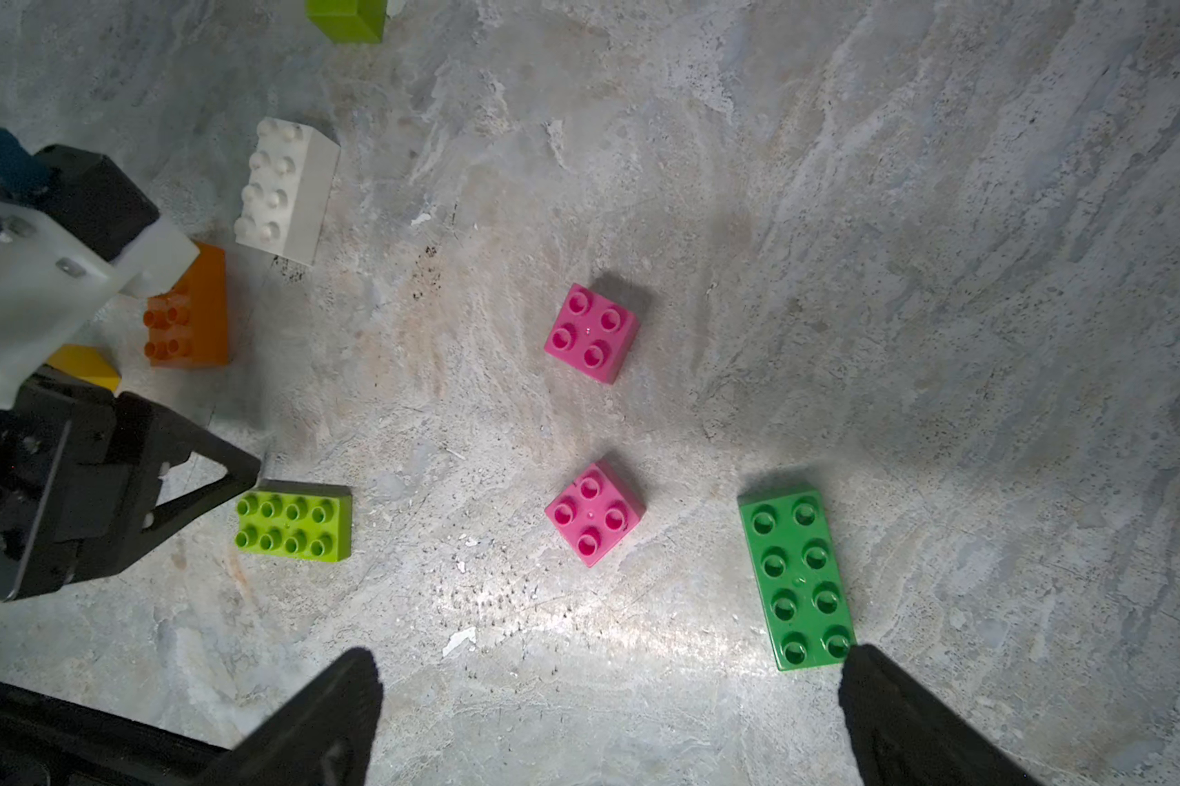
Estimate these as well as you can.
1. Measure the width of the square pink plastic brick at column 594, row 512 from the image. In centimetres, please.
roughly 3.4 cm
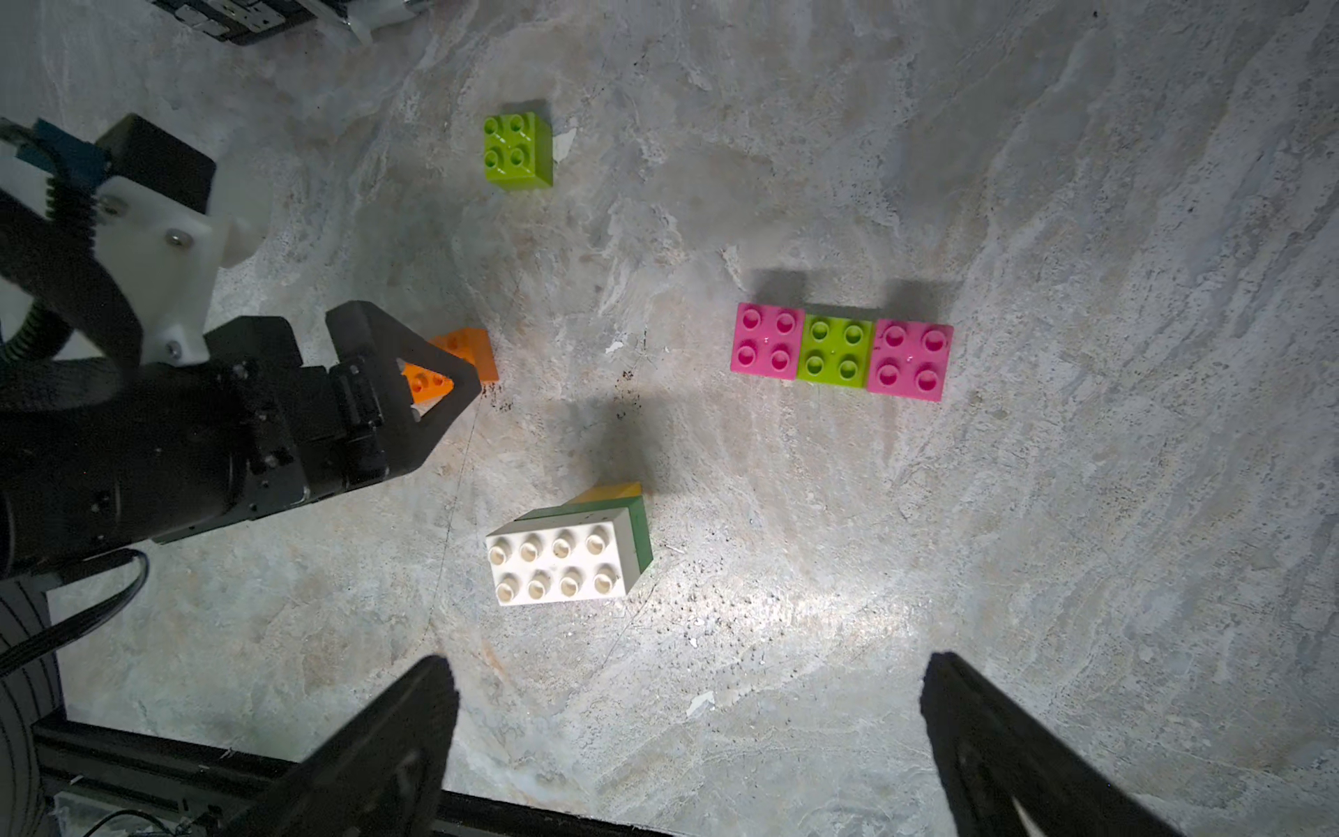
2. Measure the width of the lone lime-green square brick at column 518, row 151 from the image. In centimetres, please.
roughly 3.7 cm
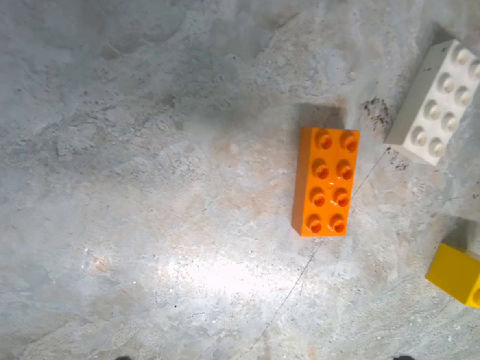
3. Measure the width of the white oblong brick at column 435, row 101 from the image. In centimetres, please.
roughly 3.7 cm
